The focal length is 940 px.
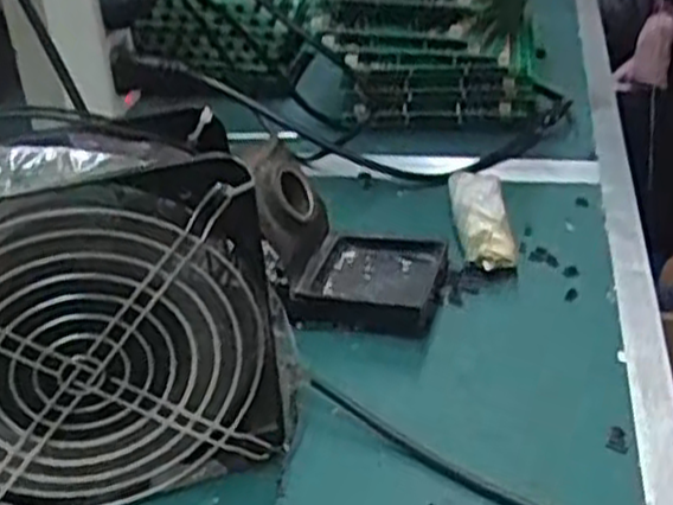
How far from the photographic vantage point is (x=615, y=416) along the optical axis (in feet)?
1.38

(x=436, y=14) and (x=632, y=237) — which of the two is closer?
(x=632, y=237)

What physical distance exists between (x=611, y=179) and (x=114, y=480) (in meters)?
0.37

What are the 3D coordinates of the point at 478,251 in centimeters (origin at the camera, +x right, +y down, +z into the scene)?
(7.8, 0.0, 51.7)

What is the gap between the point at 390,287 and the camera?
496 millimetres

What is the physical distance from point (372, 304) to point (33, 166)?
0.20 m

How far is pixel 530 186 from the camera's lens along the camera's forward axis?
59.7 cm

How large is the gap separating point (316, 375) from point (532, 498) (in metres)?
0.11

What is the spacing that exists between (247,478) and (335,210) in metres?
0.26

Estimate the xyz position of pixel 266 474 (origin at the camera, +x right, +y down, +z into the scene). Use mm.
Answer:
(-30, 95, 401)

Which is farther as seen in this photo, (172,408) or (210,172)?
(172,408)

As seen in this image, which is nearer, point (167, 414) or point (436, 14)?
point (167, 414)

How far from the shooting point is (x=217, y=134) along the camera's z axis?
37.6cm

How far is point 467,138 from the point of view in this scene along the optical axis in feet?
2.11

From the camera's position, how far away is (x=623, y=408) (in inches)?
16.70

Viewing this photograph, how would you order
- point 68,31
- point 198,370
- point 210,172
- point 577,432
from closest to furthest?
point 210,172, point 198,370, point 577,432, point 68,31

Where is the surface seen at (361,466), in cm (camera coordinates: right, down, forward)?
(1.1, 9.2, 40.3)

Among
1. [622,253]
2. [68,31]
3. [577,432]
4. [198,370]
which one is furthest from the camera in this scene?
[68,31]

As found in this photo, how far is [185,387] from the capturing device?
37.1 cm

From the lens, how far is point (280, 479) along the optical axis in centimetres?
39.9

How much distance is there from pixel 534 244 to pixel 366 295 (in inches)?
4.37

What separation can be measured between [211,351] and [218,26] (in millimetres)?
390

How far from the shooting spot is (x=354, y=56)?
638 millimetres
